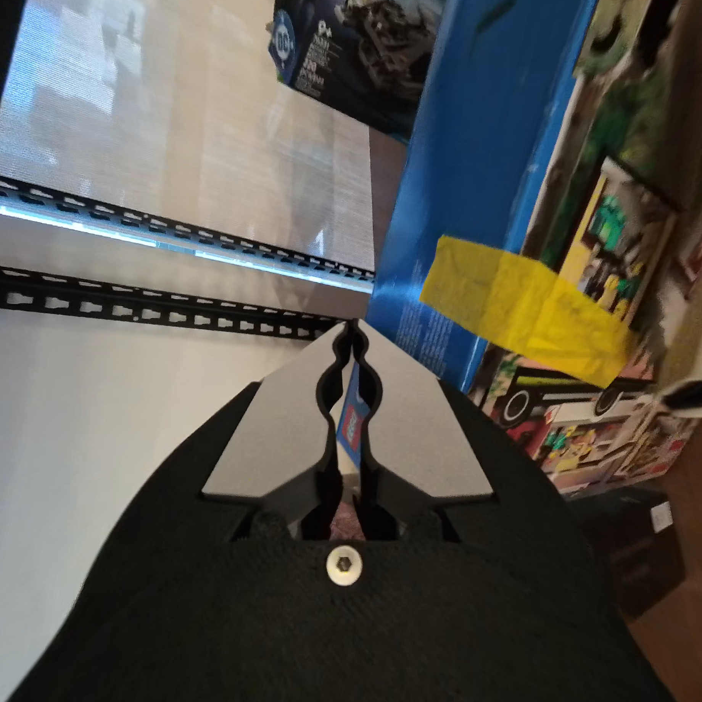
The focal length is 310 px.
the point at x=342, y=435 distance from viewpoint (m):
0.18
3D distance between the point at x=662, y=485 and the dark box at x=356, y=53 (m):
0.48
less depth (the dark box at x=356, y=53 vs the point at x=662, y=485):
point at x=662, y=485
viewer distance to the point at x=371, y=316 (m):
0.16
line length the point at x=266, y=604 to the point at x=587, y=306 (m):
0.12
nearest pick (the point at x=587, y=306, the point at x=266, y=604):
point at x=266, y=604
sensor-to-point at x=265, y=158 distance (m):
0.55
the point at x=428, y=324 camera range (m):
0.12
